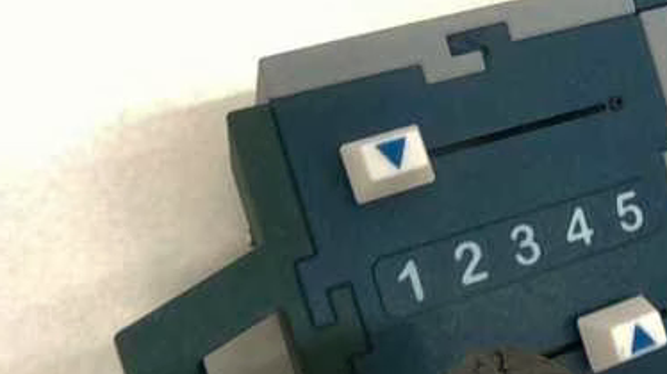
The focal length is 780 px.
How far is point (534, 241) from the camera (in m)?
0.193
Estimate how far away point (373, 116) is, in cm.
18.4
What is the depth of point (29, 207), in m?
0.242
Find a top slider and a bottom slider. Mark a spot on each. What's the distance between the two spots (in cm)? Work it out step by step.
Top slider: at (387, 162), depth ~ 17.0 cm
Bottom slider: at (625, 333), depth ~ 18.3 cm
Gap across the image ~ 6.7 cm
Depth gap = 18.3 - 17.0 = 1.3 cm
Straight-line distance = sqrt(gap across the image**2 + depth gap**2) = sqrt(6.7**2 + 1.3**2) = 6.8 cm
